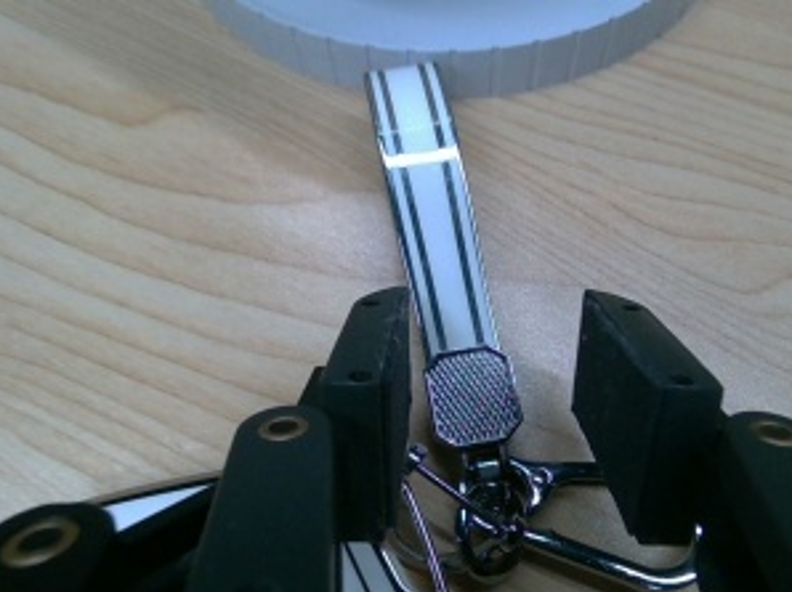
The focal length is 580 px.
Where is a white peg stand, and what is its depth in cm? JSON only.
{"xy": [506, 46], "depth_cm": 13.7}
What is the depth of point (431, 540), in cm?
10.6
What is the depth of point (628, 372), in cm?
7.9
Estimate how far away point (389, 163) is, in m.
0.122
